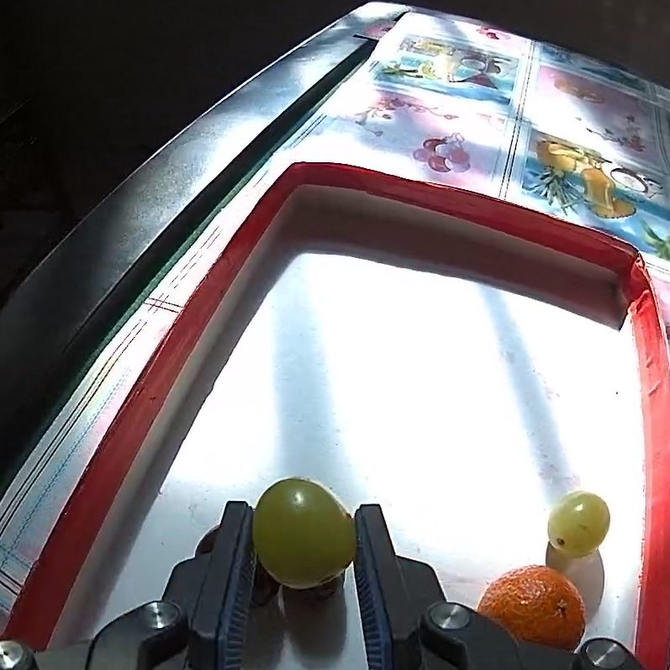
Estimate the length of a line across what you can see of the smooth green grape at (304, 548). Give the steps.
Actual size ≈ 2.7 cm
Edge pixels: (304, 477), (304, 591)
Size in the image = 591 - 477 = 114 px
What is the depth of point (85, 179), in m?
1.546
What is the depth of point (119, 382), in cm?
22.5
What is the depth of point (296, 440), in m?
0.204
